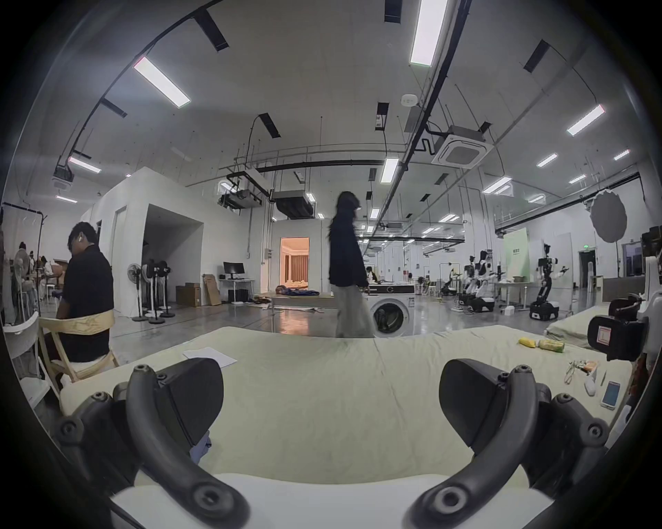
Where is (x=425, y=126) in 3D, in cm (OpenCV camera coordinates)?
(172.1, -255.3, 272.5)

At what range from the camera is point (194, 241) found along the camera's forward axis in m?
4.68

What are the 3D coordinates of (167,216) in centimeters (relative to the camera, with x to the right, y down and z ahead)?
(-423.9, -124.7, 378.2)

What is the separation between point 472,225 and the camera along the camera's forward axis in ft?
19.57

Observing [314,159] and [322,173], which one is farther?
[322,173]

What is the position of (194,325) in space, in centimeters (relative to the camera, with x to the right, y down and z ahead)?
(-240.3, 106.4, 277.3)

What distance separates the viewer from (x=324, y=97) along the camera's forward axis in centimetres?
373.0

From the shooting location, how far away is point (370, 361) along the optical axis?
76.1cm

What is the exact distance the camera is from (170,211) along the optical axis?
11.667 feet

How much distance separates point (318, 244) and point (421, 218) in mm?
5305

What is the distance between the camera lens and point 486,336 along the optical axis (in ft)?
2.83

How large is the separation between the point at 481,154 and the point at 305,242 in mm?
6422

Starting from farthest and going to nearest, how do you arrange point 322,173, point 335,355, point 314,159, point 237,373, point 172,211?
point 322,173
point 314,159
point 172,211
point 335,355
point 237,373

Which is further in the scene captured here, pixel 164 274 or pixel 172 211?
pixel 172 211

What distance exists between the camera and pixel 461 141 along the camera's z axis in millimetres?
2542

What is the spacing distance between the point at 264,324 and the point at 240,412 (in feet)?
11.20

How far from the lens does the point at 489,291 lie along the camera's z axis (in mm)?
4218

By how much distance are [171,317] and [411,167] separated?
9106 mm

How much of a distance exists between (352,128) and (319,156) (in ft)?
6.02

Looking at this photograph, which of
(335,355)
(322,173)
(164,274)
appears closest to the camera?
(335,355)

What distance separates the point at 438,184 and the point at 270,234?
307.36 inches

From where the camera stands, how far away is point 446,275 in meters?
7.76

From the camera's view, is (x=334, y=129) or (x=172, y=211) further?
(x=334, y=129)
